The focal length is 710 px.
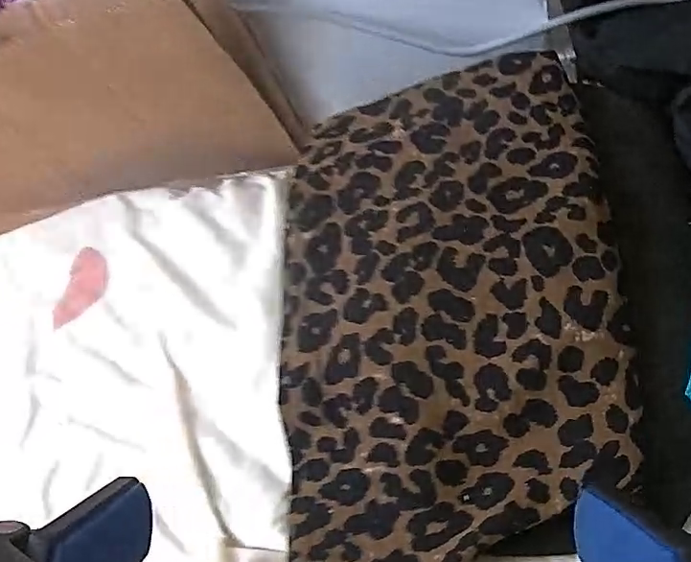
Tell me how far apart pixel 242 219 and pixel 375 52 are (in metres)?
0.160

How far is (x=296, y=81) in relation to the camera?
0.528 metres

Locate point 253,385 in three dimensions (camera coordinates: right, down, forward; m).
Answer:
(-0.059, 0.066, 0.449)

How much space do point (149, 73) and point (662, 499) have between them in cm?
43.3

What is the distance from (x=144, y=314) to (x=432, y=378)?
253 mm

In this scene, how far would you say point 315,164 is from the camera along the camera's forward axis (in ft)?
1.540

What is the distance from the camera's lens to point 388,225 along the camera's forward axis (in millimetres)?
423

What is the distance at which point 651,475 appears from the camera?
325 millimetres

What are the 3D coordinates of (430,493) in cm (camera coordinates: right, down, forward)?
(4.2, 10.5, 33.8)

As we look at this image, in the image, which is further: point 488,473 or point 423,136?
point 423,136

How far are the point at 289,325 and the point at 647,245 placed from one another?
21.5 centimetres

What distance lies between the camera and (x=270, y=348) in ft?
1.508

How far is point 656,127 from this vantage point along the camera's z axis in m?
0.451

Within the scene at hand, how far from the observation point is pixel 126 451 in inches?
18.16

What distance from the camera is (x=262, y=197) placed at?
0.545 metres

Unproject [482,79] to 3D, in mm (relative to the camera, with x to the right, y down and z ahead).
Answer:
(93, -139, 468)

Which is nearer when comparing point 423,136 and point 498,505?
point 498,505

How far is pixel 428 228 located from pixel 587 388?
135 mm

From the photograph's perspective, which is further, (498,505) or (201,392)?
(201,392)

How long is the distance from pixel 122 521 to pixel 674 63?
17.93 inches

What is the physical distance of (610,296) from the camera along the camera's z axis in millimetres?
351
